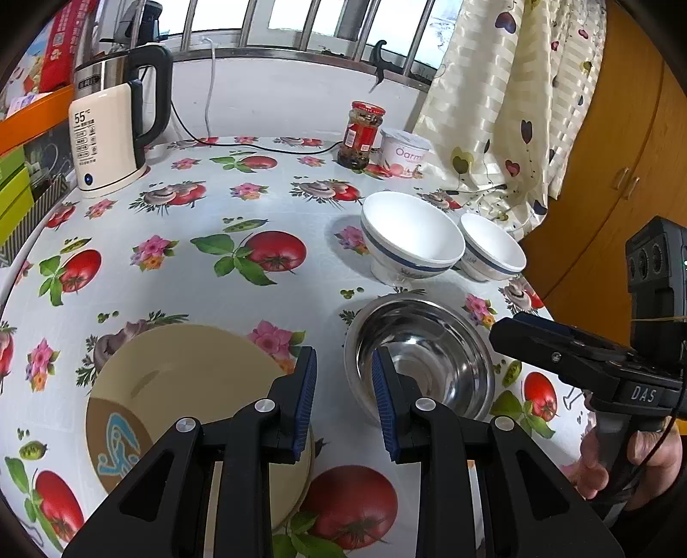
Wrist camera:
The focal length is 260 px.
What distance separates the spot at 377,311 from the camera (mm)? approx. 206 millimetres
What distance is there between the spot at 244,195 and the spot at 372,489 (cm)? approx. 37.2 centimetres
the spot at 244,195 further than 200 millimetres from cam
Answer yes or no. yes
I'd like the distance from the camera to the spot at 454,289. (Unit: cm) approx. 30.8 centimetres
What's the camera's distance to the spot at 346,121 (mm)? approx. 591 millimetres
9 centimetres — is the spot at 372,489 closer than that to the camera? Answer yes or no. no
